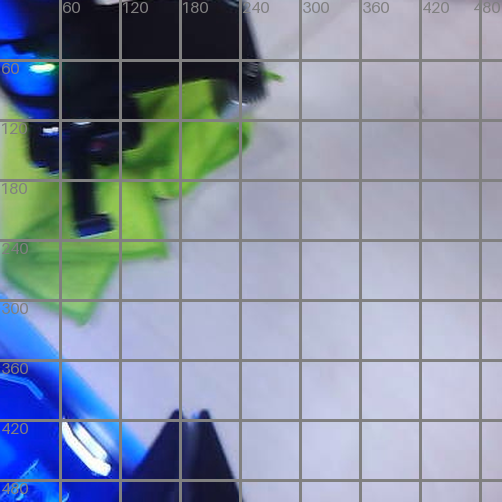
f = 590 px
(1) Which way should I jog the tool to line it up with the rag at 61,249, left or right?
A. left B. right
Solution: A.
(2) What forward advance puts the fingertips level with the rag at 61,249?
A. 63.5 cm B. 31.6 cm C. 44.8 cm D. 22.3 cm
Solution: D.
